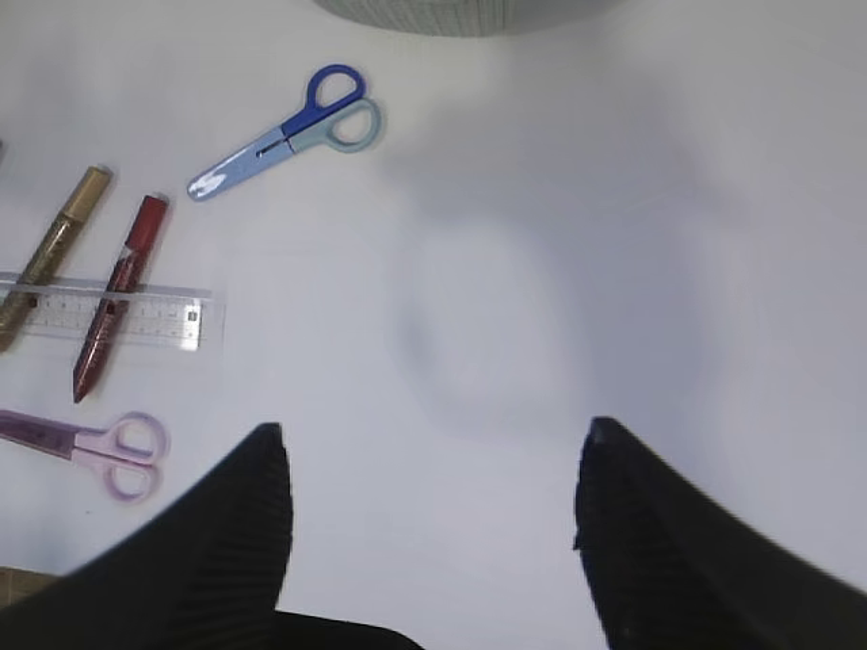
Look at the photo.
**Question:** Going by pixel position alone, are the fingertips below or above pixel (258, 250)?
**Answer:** below

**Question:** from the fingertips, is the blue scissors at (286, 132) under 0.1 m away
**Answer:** no

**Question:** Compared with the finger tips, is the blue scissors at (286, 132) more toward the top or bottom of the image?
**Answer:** top

